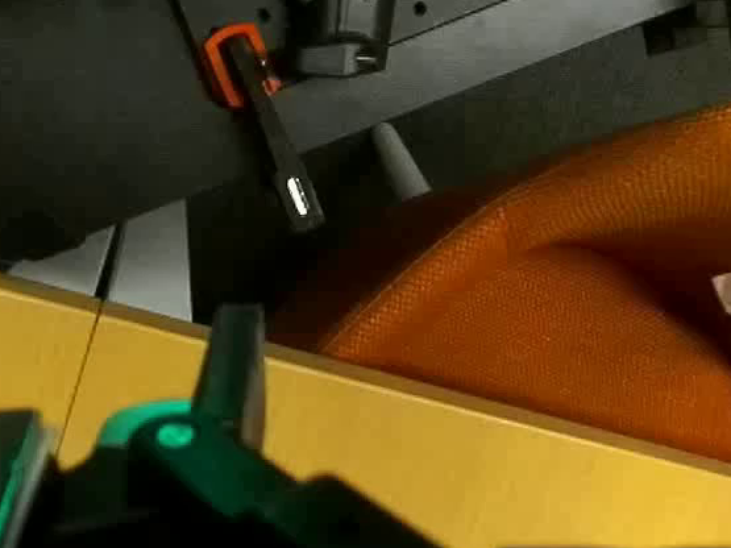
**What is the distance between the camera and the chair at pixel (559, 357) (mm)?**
About 881mm.

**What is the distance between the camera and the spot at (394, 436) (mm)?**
About 573mm.

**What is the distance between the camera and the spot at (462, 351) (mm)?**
About 864mm.

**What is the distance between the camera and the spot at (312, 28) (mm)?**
About 462mm.

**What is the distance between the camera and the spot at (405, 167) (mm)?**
About 1158mm.

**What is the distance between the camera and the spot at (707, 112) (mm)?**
About 563mm.

